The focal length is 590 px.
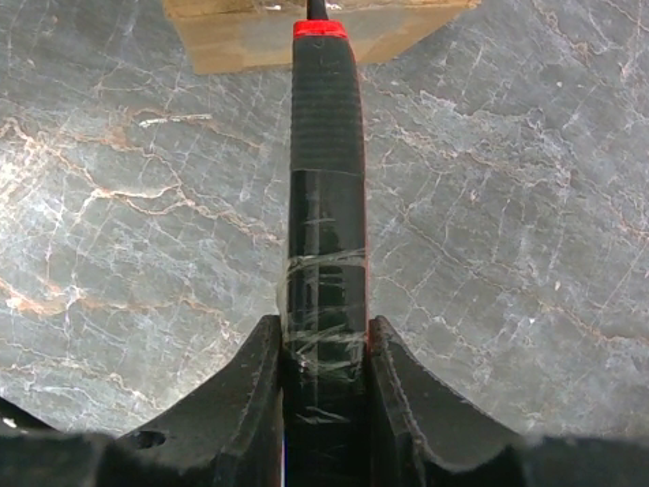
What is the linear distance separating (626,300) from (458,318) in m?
0.103

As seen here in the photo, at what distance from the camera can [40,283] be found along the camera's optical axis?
0.283m

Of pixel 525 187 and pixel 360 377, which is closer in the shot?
pixel 360 377

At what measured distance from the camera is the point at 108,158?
11.04 inches

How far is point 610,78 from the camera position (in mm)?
317

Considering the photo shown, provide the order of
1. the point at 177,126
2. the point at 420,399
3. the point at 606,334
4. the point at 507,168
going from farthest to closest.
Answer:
1. the point at 606,334
2. the point at 507,168
3. the point at 177,126
4. the point at 420,399

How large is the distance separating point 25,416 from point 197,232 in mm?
125

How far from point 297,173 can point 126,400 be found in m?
0.214

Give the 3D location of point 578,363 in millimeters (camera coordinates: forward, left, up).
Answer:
(337, -148, -70)

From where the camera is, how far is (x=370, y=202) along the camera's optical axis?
0.997 ft

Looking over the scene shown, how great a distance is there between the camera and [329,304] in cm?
11.9

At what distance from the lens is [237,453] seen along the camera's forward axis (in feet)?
0.227

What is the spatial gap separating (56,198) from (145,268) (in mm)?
52

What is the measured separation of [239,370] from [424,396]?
0.110 feet

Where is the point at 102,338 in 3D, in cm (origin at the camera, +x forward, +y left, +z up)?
(29.1, 10.9, -4.7)

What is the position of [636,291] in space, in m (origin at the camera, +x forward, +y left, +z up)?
(0.337, -0.181, -0.028)

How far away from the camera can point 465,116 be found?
0.306 metres

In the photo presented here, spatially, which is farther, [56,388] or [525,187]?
[525,187]

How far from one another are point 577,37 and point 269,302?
0.700 feet

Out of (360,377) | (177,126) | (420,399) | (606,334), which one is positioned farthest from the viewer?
(606,334)

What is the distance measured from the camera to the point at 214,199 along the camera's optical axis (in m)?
0.291

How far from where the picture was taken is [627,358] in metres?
0.342

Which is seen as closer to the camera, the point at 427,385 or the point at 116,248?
the point at 427,385
